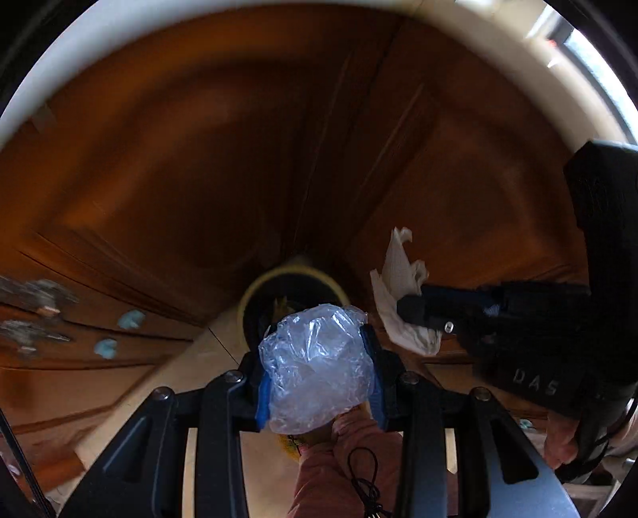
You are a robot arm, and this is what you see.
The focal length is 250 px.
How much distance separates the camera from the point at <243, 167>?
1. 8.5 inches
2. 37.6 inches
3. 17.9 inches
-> 1.
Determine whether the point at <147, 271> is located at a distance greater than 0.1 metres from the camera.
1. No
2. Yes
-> 2.
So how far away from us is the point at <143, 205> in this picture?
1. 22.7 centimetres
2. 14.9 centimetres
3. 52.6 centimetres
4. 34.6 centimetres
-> 2.
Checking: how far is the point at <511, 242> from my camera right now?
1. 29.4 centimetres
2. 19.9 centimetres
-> 2.
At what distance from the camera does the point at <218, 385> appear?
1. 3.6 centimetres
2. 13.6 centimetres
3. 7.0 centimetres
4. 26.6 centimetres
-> 3.
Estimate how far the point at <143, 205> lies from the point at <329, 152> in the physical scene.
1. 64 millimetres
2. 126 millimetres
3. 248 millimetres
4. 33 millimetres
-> 3.
